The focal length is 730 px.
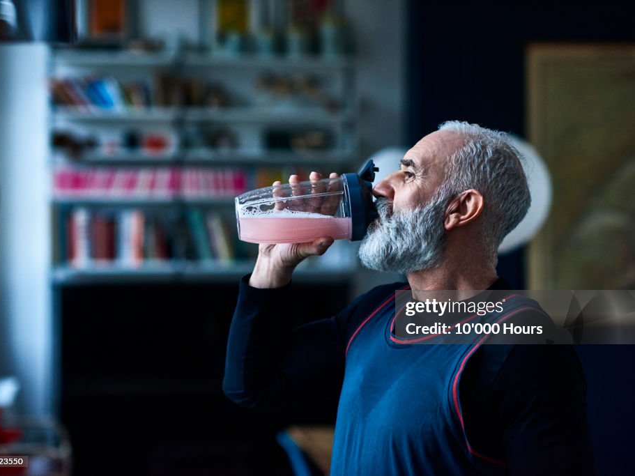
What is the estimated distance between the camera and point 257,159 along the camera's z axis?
460 centimetres

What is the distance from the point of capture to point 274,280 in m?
1.23

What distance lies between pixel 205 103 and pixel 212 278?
1108 mm

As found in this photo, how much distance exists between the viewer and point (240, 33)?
4638 mm

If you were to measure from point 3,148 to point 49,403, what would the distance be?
5.28 ft

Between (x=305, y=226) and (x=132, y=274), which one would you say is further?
(x=132, y=274)

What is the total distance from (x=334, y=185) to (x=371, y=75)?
384cm

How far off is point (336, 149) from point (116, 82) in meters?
1.43

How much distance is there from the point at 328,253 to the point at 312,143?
0.70m

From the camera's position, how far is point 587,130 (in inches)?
177

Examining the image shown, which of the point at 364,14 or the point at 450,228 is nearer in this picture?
the point at 450,228

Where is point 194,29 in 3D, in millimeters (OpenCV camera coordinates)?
(-795, -1344, 4739)

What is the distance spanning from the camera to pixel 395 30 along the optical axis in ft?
15.9

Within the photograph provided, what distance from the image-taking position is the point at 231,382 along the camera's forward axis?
1.28 metres

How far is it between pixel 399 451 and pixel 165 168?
12.8ft

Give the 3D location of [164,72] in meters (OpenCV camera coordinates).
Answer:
(-0.97, -1.06, 4.69)

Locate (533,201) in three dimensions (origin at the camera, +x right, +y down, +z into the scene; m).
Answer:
(0.88, -0.15, 2.98)

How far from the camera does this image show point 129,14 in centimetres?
471

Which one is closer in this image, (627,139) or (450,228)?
(450,228)

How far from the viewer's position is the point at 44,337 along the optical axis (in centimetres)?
468

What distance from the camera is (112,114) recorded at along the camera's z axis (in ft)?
14.7
